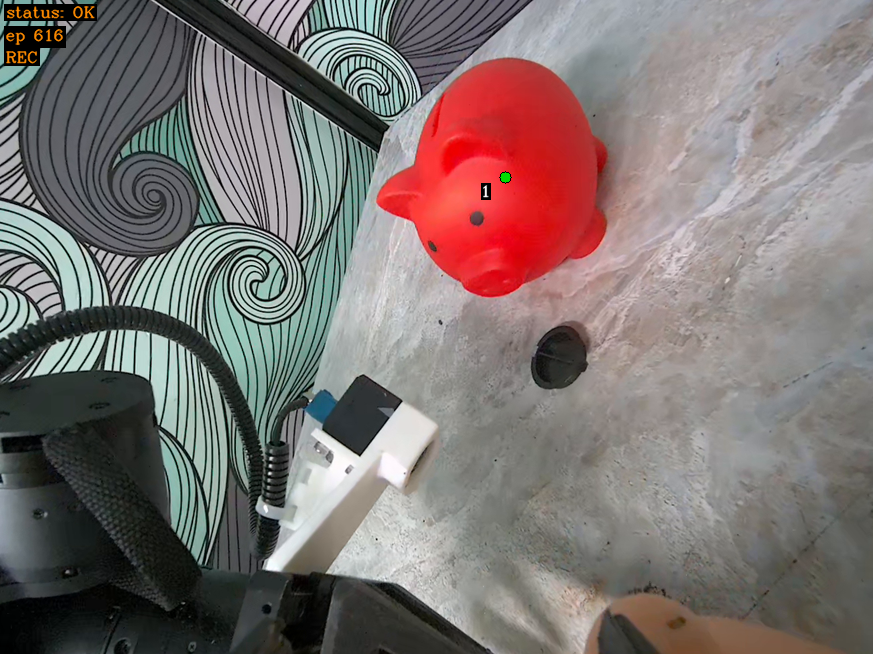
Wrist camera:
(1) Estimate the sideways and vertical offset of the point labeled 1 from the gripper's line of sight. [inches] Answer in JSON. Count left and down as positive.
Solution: {"left_in": -1.4, "down_in": -2.9}
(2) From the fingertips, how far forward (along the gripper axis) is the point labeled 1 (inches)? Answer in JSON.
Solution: {"result_in": 7.1}
